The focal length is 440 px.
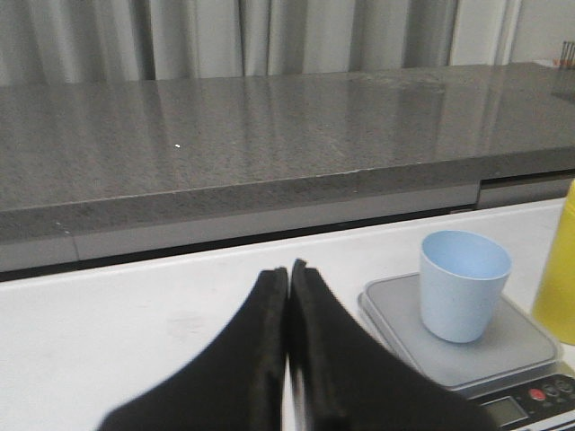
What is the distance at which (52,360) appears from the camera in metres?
0.430

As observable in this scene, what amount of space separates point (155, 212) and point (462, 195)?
0.454m

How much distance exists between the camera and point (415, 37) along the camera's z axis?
1226 millimetres

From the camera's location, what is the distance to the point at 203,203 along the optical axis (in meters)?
0.552

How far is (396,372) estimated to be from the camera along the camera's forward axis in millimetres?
70

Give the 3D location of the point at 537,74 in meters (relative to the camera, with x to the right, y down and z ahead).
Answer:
(0.649, -0.316, 1.157)

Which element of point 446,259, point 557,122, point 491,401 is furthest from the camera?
point 557,122

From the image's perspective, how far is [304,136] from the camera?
27.93 inches

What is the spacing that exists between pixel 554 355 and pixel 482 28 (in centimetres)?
107.7

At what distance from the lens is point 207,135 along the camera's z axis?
0.715 metres

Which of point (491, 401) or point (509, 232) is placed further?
point (509, 232)

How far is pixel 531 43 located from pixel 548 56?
0.262 feet

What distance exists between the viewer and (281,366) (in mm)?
88

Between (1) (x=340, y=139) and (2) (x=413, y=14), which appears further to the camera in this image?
(2) (x=413, y=14)

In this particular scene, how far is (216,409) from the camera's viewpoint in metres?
0.060

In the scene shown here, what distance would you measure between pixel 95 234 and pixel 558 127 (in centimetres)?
75.4

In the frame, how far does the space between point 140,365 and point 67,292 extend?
0.157 m

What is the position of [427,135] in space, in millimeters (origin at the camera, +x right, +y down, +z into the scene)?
(228, -99, 725)

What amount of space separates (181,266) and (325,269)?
184mm

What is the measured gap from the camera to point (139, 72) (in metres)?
1.055

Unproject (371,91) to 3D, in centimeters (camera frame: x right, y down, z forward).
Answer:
(18.6, -23.4, 98.8)

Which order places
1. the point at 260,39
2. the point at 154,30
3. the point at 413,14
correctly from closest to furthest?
1. the point at 154,30
2. the point at 260,39
3. the point at 413,14

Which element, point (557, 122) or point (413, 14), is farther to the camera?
point (413, 14)
